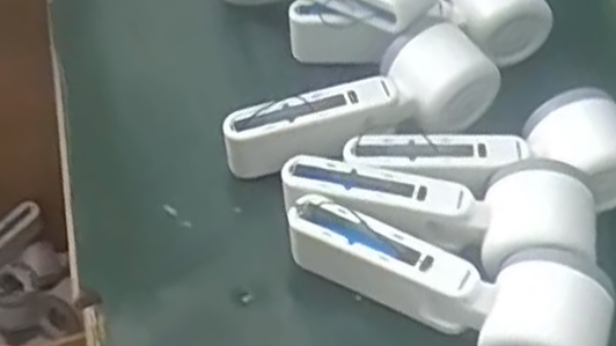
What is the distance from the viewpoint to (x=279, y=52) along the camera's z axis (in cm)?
56.4

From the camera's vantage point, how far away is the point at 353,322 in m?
0.436

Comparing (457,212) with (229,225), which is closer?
(457,212)

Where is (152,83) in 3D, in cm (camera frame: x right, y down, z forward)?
(-10.1, -5.8, 54.9)

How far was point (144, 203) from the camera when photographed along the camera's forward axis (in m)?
0.479

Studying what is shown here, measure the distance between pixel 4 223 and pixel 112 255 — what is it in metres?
0.515

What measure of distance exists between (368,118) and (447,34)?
2.76 inches

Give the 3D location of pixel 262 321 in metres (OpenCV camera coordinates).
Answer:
(-0.023, 0.076, 0.432)

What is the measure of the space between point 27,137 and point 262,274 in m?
0.536

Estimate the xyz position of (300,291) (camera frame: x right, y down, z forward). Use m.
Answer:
(-0.004, 0.063, 0.446)

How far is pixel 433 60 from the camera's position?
1.608 feet

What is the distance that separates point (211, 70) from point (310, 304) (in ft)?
0.629

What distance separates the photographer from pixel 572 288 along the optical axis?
396mm

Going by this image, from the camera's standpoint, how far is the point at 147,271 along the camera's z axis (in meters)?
0.463

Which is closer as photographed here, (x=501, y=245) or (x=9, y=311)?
(x=501, y=245)

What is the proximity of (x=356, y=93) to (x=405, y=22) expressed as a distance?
5.7cm

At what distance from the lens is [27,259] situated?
37.18 inches

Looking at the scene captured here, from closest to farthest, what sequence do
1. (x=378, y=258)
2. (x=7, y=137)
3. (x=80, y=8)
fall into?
1. (x=378, y=258)
2. (x=80, y=8)
3. (x=7, y=137)

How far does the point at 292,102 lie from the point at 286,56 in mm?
99

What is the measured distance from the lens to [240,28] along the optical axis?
567mm

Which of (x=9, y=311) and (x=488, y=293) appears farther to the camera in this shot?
(x=9, y=311)

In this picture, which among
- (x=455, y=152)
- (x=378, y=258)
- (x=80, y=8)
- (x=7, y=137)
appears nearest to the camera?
(x=378, y=258)

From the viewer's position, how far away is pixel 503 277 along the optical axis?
1.354ft
